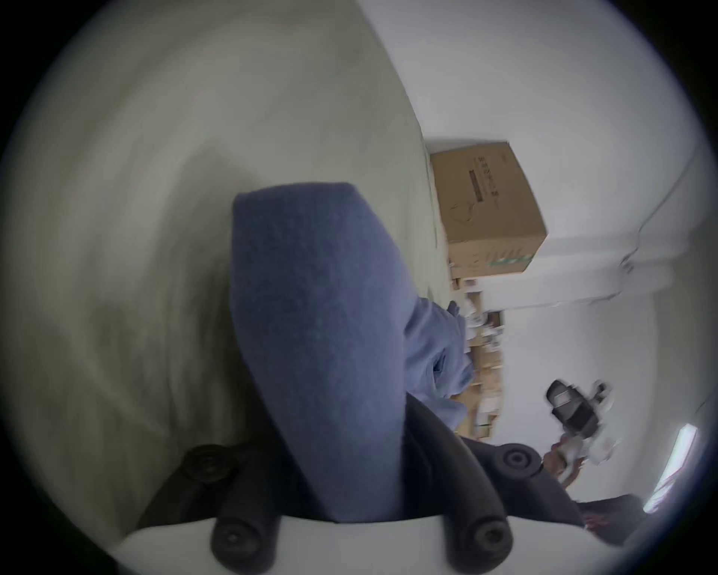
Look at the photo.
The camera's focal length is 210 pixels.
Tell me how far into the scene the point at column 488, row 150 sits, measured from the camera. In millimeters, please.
Approximately 851 millimeters.
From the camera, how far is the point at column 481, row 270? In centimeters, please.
Approximately 111.1 centimeters.
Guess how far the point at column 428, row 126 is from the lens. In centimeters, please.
Approximately 83.7 centimeters.
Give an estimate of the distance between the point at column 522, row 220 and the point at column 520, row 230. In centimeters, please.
Approximately 5.0 centimeters.
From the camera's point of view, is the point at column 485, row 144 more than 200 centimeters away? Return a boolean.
False
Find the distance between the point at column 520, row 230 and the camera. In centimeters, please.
Approximately 71.5 centimeters.
